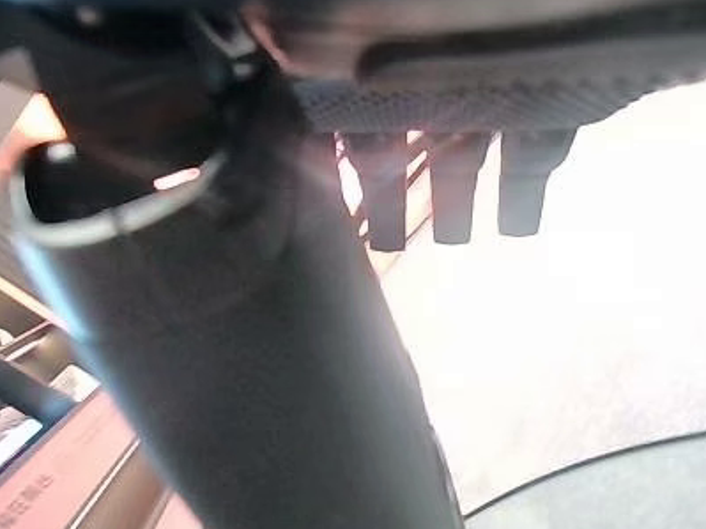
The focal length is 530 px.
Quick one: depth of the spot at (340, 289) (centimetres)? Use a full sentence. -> In this image, the depth of the spot at (340, 289) is roughly 6.6 cm.
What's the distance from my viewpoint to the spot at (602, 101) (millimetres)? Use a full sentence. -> The range from the camera to the spot at (602, 101) is 61 mm.
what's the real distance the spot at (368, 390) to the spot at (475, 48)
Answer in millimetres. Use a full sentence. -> The vector from the spot at (368, 390) to the spot at (475, 48) has a length of 44 mm.
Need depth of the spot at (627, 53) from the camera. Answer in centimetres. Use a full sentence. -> From where the picture was taken, the spot at (627, 53) is about 5.0 cm away.
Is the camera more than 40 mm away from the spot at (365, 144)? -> Yes
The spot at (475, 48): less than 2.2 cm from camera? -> No
